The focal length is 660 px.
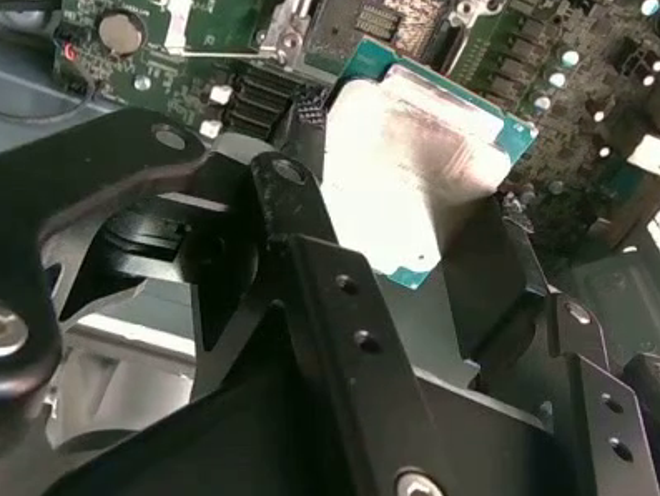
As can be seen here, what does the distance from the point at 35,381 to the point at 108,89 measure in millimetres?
304

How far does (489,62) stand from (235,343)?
26.1 centimetres

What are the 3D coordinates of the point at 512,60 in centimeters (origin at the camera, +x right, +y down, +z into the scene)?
(8.9, -9.1, 31.2)

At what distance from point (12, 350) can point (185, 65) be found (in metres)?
0.287

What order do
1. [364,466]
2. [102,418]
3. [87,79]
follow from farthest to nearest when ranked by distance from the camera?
[102,418] > [87,79] > [364,466]

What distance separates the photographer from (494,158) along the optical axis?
0.478 feet

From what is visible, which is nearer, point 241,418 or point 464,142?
point 241,418

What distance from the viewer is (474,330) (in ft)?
0.422

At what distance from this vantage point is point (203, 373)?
105mm

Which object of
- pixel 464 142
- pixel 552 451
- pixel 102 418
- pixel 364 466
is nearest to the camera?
pixel 364 466

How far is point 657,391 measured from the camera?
0.350 feet

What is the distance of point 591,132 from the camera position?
1.110 ft

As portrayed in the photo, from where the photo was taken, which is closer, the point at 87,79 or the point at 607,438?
the point at 607,438

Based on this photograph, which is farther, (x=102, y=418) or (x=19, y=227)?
(x=102, y=418)

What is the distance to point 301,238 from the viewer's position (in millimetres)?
91

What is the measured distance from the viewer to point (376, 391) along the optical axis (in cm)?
7.2

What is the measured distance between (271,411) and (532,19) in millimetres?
279

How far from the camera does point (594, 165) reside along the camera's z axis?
351 millimetres

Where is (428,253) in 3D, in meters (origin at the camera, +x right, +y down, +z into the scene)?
(0.023, 0.001, 0.151)

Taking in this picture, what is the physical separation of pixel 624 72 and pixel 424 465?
30.1cm

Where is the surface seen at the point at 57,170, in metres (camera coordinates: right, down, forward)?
(-0.035, -0.010, 0.086)

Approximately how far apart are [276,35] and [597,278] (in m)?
0.197

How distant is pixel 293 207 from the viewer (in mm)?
103
